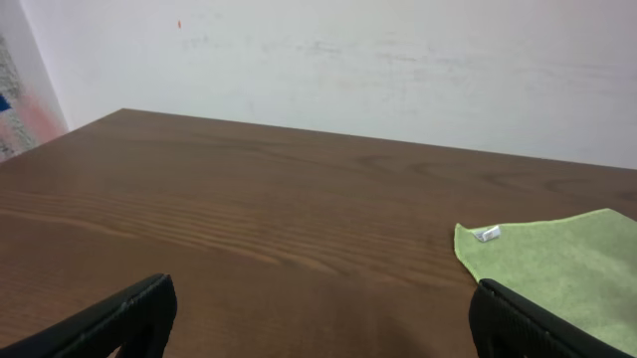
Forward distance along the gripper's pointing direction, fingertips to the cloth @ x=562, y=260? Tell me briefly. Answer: The cloth @ x=562, y=260 is 20.7 cm ahead.
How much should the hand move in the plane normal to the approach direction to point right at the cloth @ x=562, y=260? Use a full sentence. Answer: Move the gripper 26.6 cm to the right and 16.2 cm down.
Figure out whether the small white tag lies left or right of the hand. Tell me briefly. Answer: Confirmed: right.
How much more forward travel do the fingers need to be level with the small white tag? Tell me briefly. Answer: 24.3 cm from the fingertips.
